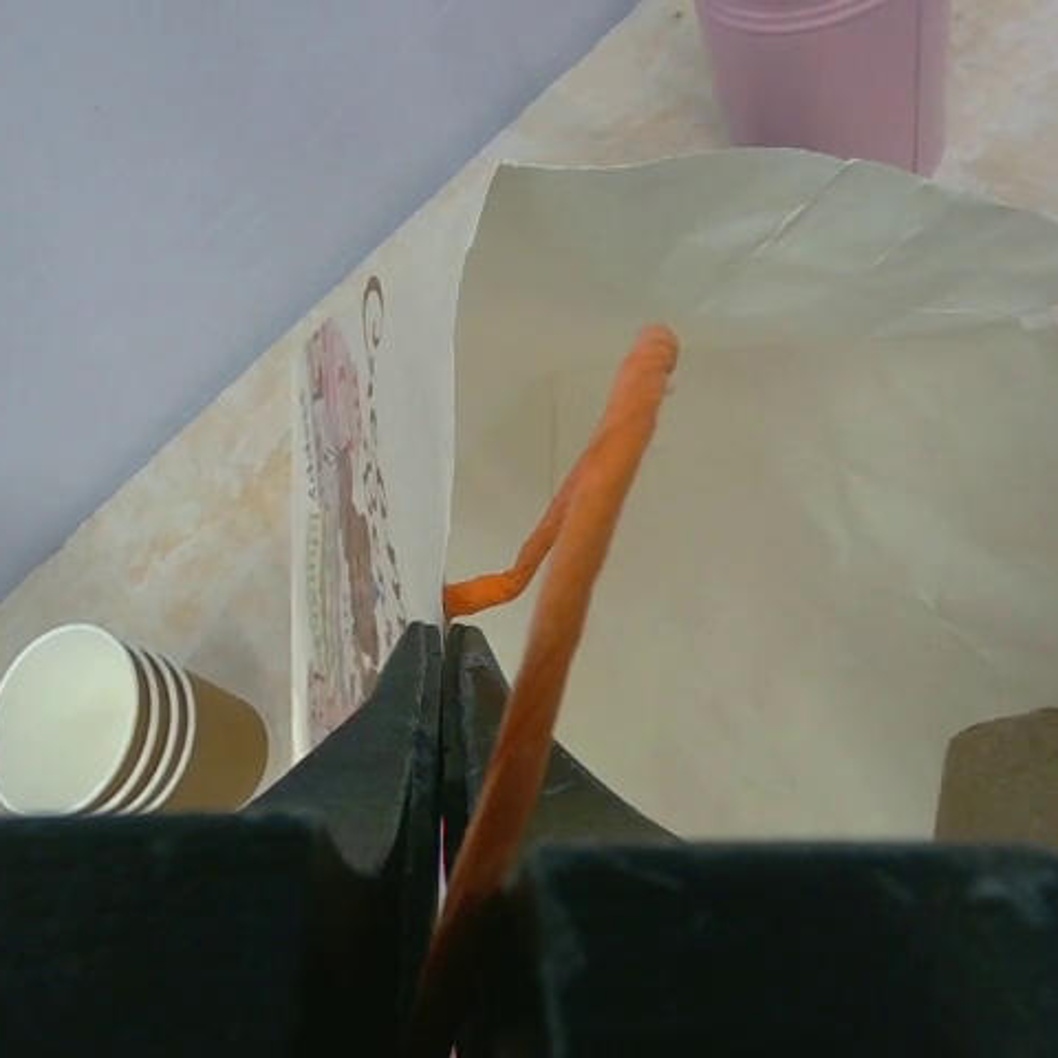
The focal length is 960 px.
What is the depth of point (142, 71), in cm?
48.1
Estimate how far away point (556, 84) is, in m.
0.61
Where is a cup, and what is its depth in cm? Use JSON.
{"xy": [829, 67], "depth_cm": 40.0}
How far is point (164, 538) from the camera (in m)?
0.62
